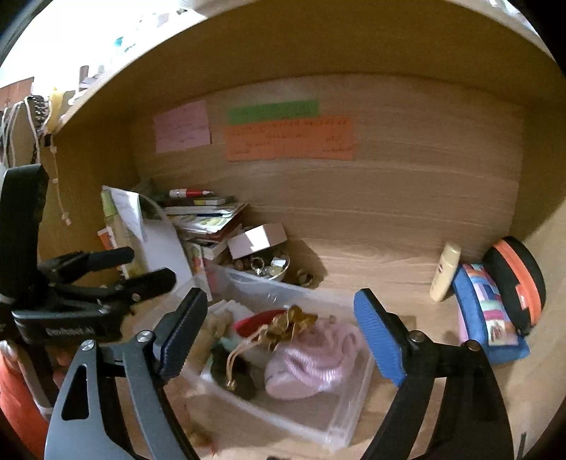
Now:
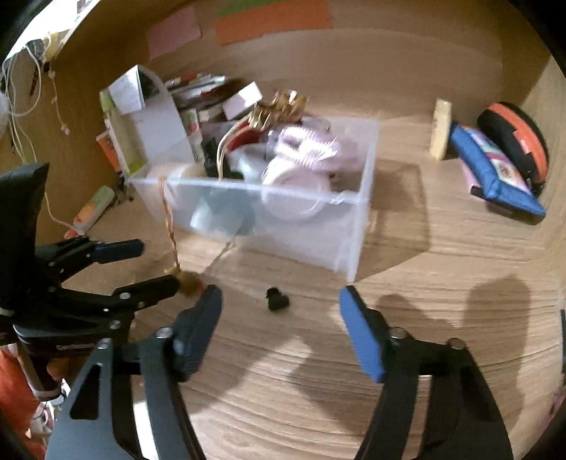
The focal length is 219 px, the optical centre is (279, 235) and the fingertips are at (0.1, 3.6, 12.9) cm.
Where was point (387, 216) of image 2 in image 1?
[376, 395]
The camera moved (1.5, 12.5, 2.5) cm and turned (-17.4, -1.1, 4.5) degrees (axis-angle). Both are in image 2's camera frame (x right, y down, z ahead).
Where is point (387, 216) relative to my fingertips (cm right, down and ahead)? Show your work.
Same point in image 1: (376, 395)
Lens distortion: too large to triangulate
Depth ≈ 20.3 cm
Right of the camera ≈ 10.9 cm
Down from the camera ≈ -2.0 cm
From the fingertips = (right, down, depth) − fingertips = (10.9, -2.0, 20.3) − (0.1, 3.6, 12.9) = (10.8, -5.6, 7.4) cm
Between the fingers? no
